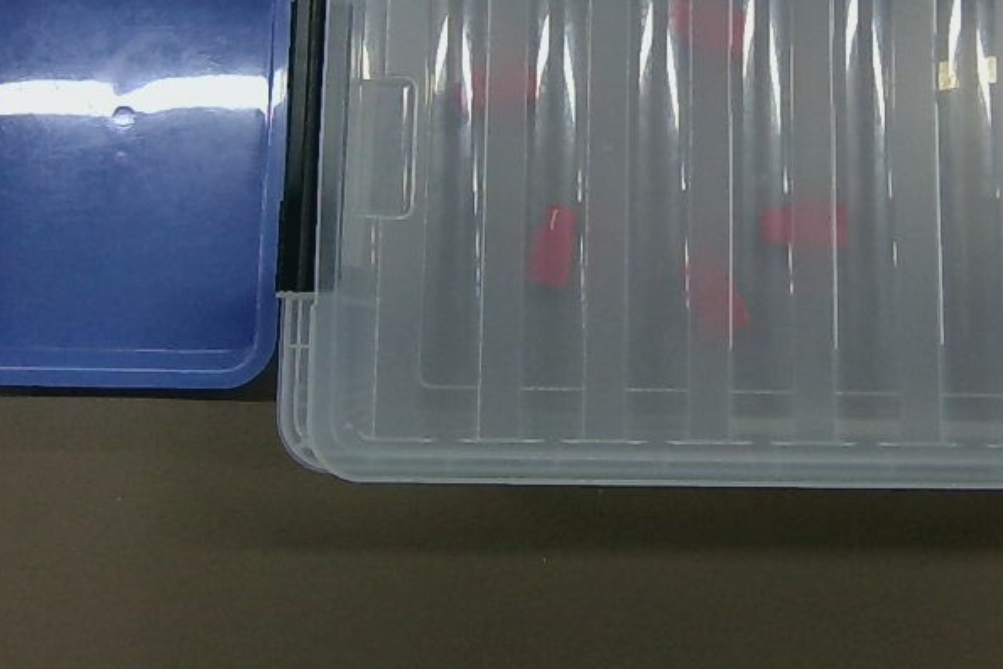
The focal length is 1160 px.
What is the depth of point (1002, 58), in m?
0.686
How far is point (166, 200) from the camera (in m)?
0.849
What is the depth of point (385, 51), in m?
0.708
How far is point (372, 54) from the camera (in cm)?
71.0
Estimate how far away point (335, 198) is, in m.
0.678
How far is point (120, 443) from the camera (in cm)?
83.2
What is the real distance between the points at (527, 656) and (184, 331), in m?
0.339
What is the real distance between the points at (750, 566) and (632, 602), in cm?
8.7
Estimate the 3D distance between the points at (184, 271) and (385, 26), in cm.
27.9
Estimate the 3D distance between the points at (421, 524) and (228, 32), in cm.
39.0
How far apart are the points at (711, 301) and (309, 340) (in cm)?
23.5
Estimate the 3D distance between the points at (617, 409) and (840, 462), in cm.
13.1
